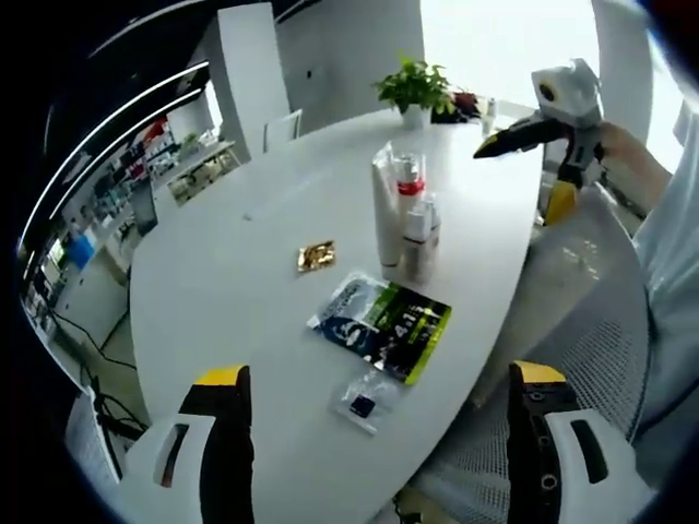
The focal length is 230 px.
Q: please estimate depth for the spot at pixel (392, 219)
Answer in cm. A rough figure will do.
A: approximately 25 cm
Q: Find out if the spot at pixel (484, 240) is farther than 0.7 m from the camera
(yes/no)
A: no
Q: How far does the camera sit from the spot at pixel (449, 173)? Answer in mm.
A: approximately 562 mm
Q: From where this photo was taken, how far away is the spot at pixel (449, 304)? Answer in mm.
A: approximately 296 mm
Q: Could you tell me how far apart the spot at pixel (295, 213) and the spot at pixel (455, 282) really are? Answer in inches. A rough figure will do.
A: approximately 15 in
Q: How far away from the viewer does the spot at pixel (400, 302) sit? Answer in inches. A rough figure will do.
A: approximately 12 in
